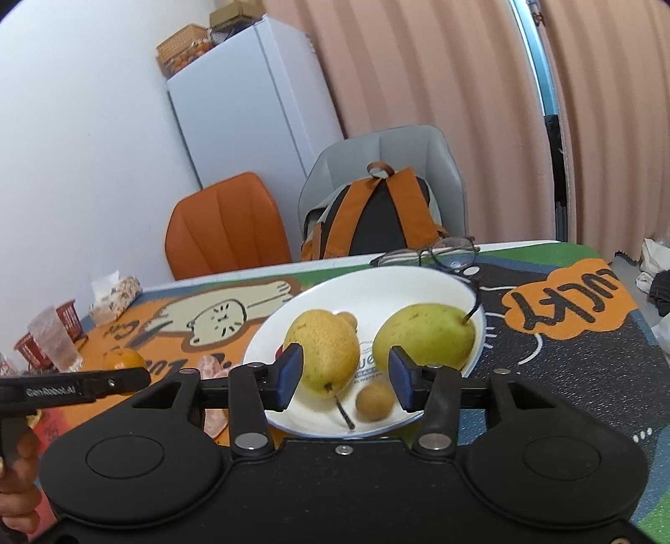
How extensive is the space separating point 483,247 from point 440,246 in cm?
6.2

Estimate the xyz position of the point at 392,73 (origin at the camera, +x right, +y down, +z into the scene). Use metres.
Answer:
(0.217, -0.917, 1.183)

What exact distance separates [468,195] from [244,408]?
1.486 metres

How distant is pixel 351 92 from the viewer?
1271 millimetres

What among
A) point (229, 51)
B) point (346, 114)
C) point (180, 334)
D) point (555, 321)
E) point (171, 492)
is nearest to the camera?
point (171, 492)

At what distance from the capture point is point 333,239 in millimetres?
714

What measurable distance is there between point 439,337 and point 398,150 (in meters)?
0.694

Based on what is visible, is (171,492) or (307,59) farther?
(307,59)

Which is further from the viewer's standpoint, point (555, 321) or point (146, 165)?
point (146, 165)

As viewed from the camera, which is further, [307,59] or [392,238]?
[307,59]

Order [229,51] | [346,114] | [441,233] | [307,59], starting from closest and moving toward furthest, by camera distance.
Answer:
[441,233]
[229,51]
[307,59]
[346,114]

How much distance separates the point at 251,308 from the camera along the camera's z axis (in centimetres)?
43.2

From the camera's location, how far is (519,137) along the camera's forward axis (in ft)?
3.778

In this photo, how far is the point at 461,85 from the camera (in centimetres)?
112.6

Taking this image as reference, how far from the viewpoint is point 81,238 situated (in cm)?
71.9

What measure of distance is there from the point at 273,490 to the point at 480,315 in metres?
0.209

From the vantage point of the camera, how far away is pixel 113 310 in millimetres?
561

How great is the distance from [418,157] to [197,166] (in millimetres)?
927

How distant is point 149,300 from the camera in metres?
0.616

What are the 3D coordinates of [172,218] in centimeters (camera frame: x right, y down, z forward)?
(-66.9, -22.8, 106.9)

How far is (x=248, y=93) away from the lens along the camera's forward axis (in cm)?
95.2

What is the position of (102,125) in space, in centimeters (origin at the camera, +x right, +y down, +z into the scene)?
(-86.2, -54.1, 76.1)

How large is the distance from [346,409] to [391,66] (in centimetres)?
142.9
